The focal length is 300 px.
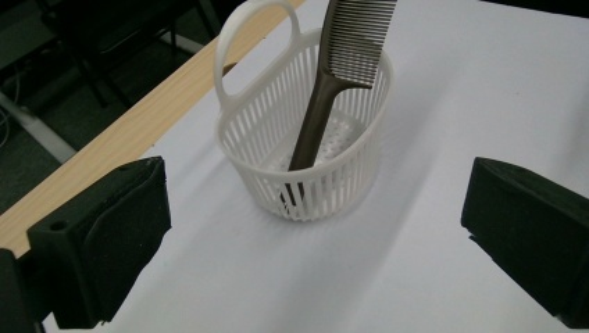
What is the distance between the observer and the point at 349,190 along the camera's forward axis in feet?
0.76

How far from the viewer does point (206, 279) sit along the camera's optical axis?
237 mm

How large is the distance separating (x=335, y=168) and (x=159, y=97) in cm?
31.2

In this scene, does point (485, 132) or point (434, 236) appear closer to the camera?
point (434, 236)

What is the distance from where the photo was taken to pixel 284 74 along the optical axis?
0.24 metres

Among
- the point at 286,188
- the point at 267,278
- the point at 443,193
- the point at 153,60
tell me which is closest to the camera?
the point at 286,188

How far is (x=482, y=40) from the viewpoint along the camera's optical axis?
1.176 ft

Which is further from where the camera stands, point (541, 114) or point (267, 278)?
point (541, 114)

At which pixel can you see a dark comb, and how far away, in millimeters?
(336, 83), 228 millimeters

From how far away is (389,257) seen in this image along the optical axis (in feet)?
0.76

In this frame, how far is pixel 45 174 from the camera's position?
1164 mm

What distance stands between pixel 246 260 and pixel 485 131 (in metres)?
0.25

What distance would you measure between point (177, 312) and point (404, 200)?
0.20 metres

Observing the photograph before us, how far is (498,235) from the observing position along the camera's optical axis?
0.08 meters

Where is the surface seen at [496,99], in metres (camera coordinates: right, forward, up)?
(0.207, 0.306, 0.069)

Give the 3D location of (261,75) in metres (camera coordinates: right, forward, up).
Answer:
(-0.024, 0.224, 0.068)

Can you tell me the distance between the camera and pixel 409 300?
213 millimetres

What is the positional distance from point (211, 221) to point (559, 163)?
30.6cm

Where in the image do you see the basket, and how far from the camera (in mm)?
(309,192), 197 mm
